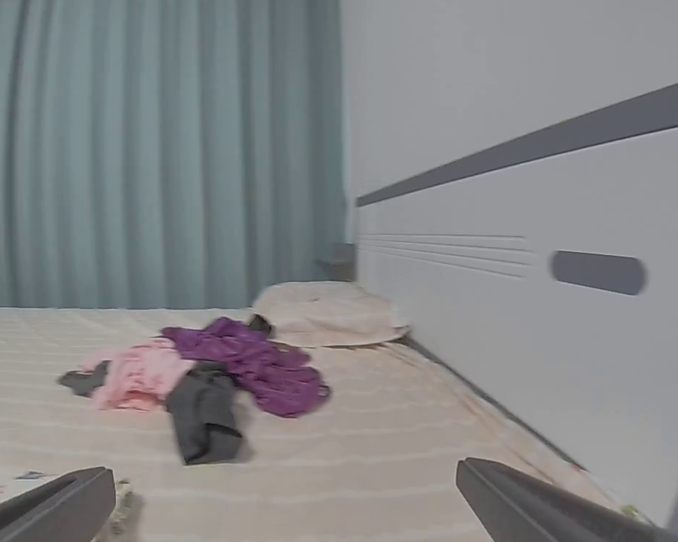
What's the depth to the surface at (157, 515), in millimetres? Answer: 346 mm
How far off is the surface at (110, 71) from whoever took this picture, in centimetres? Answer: 158.8 cm
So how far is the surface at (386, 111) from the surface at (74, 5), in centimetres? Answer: 183.4 cm
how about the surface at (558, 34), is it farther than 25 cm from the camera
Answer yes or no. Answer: yes
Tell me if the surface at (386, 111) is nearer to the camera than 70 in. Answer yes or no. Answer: yes
